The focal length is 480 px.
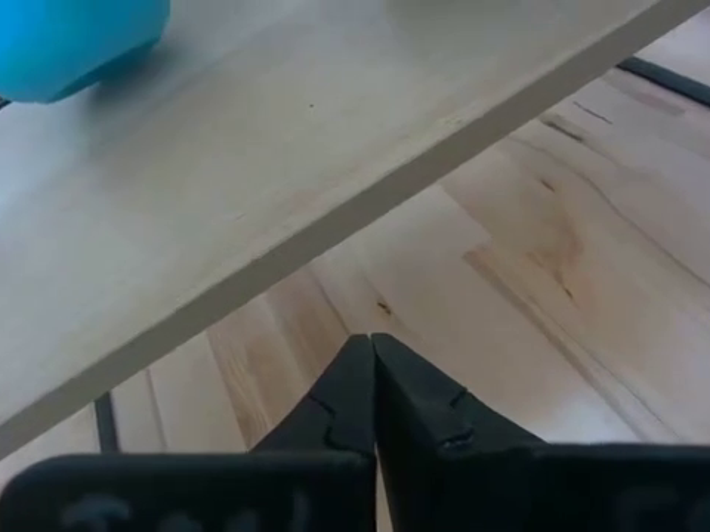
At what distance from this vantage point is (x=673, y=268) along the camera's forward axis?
0.229 metres

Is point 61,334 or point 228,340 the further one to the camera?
point 228,340

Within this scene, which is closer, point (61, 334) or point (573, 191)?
point (61, 334)

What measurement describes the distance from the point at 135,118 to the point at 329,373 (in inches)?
5.73

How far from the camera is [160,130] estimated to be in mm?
167

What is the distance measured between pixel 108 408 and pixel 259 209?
228mm

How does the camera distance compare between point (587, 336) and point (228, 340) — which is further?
point (228, 340)

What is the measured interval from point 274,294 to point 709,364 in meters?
0.215

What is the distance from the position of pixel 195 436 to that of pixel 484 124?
219 millimetres

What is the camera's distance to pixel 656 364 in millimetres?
207

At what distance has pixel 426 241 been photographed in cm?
28.3

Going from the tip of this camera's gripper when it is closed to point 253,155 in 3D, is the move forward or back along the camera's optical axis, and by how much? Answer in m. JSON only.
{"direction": "forward", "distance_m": 0.031}

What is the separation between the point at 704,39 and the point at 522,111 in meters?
0.263

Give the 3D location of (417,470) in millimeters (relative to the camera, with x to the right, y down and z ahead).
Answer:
(9, 30, 71)

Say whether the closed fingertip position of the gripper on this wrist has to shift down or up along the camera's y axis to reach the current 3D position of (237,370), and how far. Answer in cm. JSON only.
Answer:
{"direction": "down", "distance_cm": 4.1}

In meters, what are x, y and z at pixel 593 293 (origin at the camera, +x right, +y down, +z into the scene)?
(0.112, 0.013, 0.233)

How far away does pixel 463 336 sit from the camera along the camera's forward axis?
241mm

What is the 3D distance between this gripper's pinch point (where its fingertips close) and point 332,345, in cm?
15.5

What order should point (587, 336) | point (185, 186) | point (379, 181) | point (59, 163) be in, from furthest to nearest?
point (587, 336)
point (59, 163)
point (185, 186)
point (379, 181)

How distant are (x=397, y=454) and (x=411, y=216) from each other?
0.227 metres

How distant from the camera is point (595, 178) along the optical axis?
0.888ft

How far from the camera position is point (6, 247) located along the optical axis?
15.7 cm

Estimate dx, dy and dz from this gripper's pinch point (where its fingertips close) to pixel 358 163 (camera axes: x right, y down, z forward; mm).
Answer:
(-2, -46, 15)

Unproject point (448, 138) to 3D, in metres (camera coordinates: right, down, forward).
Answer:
(0.023, -0.031, 0.120)

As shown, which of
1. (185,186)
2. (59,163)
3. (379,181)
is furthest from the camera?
(59,163)

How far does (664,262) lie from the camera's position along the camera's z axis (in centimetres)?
23.2

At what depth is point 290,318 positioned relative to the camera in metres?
0.281
